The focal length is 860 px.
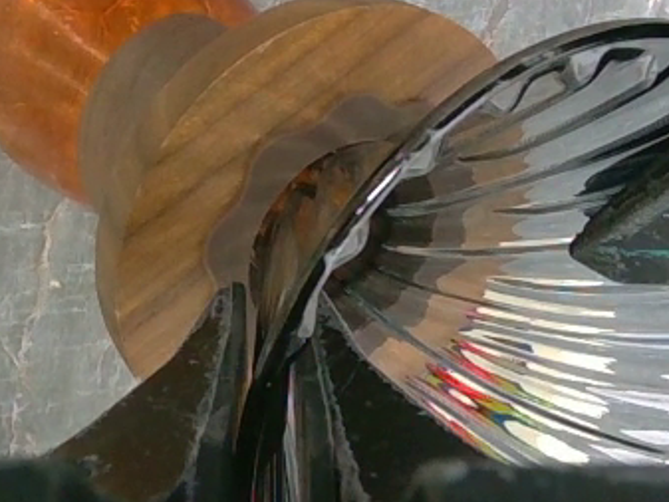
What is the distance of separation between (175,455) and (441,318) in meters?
0.107

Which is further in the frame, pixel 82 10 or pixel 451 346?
pixel 82 10

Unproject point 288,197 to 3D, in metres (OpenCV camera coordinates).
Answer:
(-0.009, -0.011, 0.168)

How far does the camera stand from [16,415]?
323 mm

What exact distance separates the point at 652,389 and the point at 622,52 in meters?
0.087

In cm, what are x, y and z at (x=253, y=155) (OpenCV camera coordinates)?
(-1.6, -1.8, 16.4)

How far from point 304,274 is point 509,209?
56mm

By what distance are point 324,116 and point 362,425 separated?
0.089 m

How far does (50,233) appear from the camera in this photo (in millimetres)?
296

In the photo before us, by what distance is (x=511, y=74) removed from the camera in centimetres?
12.8

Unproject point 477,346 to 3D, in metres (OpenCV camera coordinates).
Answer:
(0.029, 0.020, 0.182)

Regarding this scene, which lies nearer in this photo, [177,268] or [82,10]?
[177,268]

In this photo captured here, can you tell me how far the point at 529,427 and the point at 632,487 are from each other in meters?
0.155

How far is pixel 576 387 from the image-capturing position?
186mm

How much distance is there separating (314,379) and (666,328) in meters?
0.106

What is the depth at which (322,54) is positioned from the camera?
161mm

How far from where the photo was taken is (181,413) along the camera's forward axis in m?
0.091

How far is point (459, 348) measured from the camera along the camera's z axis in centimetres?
18.2

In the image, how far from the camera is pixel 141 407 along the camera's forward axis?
9.2cm

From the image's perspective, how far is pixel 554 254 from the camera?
0.172 m
